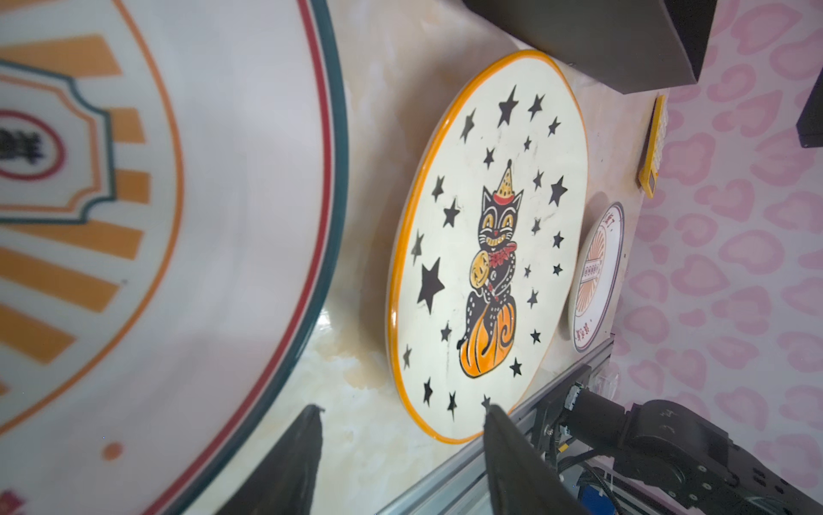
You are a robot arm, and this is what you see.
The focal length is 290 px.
Operator: Which border of the image, right or left, is farther from the sunburst plate at (178, 223)?
Robot: right
Operator: With the camera held level facing north, which way from centre lies the sunburst plate at (178, 223), west or east?
Robot: west
